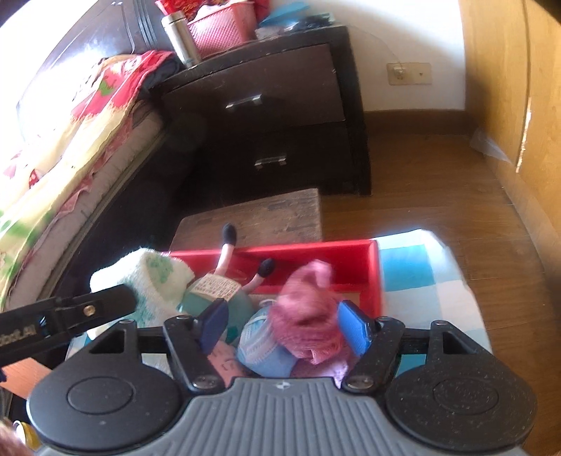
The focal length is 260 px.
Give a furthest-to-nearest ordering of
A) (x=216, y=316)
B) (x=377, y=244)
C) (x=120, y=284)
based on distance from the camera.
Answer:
(x=377, y=244), (x=120, y=284), (x=216, y=316)

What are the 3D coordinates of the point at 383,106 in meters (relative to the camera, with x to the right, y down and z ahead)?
(0.383, -0.524, 0.844)

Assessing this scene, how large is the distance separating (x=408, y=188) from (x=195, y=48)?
0.737m

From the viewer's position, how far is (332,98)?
514mm

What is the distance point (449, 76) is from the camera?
66.6 cm

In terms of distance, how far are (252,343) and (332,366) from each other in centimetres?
6.2

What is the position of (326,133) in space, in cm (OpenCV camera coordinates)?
(10.8, -27.1, 59.4)

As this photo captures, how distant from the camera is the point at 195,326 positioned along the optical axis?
0.300ft

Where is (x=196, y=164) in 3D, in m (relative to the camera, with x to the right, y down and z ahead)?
(-0.258, -0.242, 0.734)

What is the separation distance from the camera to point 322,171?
689 mm

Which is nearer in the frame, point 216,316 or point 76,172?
point 216,316

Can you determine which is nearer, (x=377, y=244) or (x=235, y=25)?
(x=377, y=244)

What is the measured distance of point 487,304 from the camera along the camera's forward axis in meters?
0.418

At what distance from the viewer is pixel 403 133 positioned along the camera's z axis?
0.887 metres

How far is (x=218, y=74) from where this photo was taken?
0.507 meters

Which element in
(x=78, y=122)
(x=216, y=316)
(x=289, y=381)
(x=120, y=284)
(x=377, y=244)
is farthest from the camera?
(x=78, y=122)

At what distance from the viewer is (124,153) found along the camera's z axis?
0.527 m

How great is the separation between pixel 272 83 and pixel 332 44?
164mm

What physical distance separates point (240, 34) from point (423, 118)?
724 mm

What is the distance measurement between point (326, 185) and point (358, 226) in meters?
0.154

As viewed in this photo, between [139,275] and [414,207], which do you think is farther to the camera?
[414,207]

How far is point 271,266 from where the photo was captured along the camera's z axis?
248 millimetres

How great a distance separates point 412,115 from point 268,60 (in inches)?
25.47
